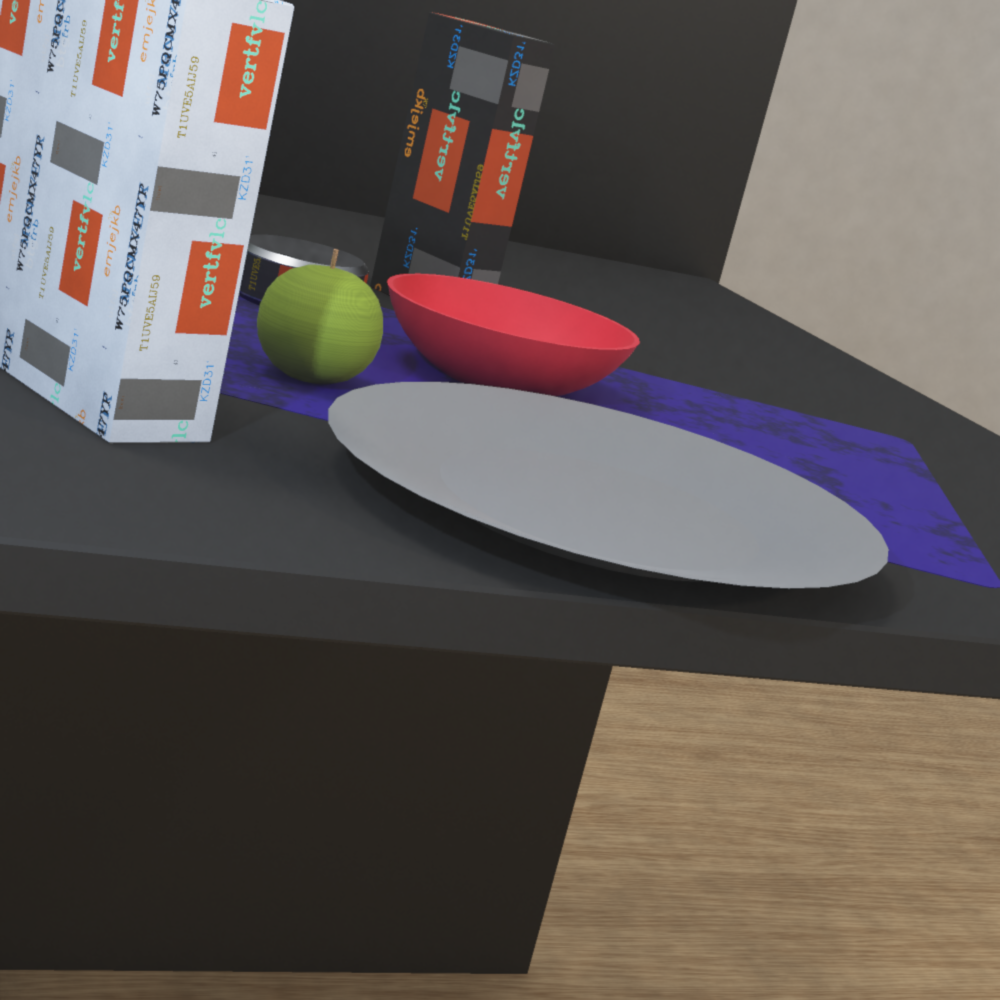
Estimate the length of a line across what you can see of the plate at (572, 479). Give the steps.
Real span ≈ 26.1 cm
Edges: (328, 419), (886, 558)
Span in the image = √((886 - 328)² + (558 - 419)²) = 575 px
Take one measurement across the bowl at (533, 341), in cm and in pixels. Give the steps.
Real span ≈ 13.4 cm
Edges: (398, 319), (626, 357)
Span in the image = √((626 - 398)² + (357 - 319)²) = 231 px
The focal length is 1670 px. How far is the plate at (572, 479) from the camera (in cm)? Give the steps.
Distance from the camera = focal length × real span / span in the image = 1670 × 26.1 / 575 = 75.8 cm
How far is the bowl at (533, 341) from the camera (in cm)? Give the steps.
Distance from the camera = focal length × real span / span in the image = 1670 × 13.4 / 231 = 96.9 cm
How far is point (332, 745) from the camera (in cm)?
172.5
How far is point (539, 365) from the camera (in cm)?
94.1
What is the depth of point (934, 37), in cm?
436.5
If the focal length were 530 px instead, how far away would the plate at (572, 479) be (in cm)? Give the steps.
Distance from the camera = focal length × real span / span in the image = 530 × 26.1 / 575 = 24.1 cm
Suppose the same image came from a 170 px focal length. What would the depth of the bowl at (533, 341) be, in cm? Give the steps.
Distance from the camera = focal length × real span / span in the image = 170 × 13.4 / 231 = 9.9 cm
